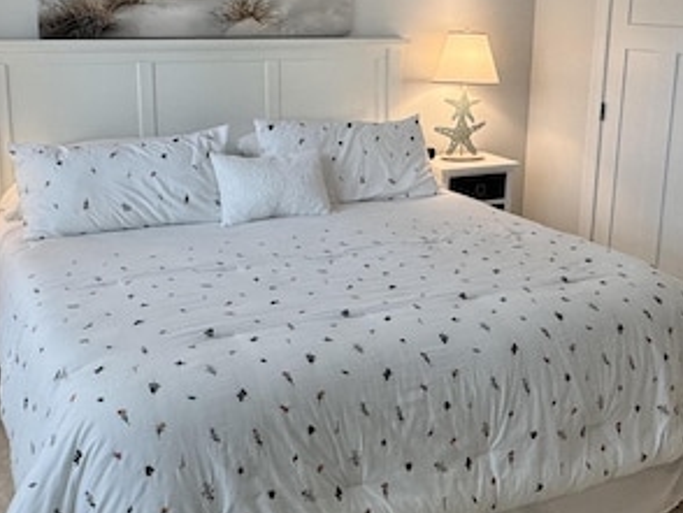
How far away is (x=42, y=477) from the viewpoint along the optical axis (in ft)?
5.95

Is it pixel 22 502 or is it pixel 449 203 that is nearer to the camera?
pixel 22 502

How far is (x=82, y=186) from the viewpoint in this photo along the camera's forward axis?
3045 mm

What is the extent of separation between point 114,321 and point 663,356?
1.55m

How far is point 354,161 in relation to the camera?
3.55 metres

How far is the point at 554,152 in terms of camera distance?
4403 mm

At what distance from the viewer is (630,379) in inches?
90.7

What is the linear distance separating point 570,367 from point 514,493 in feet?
1.18

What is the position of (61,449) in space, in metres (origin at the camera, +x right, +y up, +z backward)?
(-0.60, -0.41, -1.81)

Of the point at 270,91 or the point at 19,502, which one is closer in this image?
the point at 19,502

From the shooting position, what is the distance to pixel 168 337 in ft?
6.80

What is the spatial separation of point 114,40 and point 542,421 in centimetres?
242

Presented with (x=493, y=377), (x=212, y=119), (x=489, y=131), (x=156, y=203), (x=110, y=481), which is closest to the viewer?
(x=110, y=481)

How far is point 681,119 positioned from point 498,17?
120 cm

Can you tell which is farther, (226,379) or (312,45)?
(312,45)

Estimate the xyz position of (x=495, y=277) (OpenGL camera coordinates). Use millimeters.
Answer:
(481, -59, -2508)

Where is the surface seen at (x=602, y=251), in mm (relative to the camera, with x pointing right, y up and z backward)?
(885, 21, -2715)

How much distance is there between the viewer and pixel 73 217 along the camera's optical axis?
2999 mm

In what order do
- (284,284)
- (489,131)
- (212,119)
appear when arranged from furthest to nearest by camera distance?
(489,131) > (212,119) > (284,284)

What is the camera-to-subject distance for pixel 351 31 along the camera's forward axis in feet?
13.0

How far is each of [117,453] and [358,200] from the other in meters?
1.96

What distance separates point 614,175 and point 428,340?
232 centimetres

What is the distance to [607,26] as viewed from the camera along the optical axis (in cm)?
390
